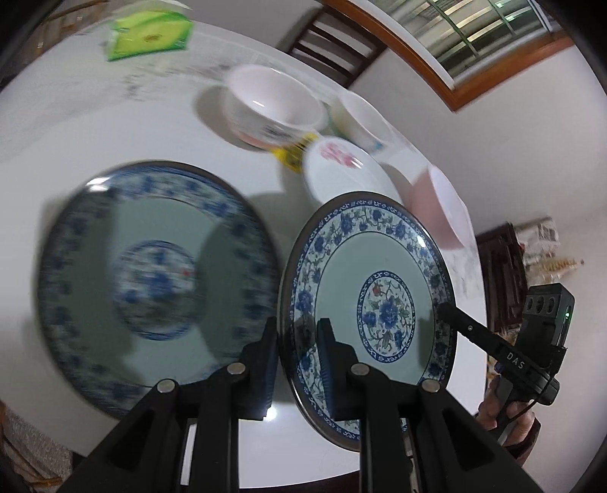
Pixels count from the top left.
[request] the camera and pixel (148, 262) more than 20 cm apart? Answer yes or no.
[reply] No.
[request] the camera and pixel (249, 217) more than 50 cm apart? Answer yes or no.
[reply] No.
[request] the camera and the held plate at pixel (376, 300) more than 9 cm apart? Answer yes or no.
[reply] Yes.
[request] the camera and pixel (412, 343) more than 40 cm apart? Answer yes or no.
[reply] No.
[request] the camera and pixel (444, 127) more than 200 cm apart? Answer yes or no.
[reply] No.
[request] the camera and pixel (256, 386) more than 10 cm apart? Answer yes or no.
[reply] No.
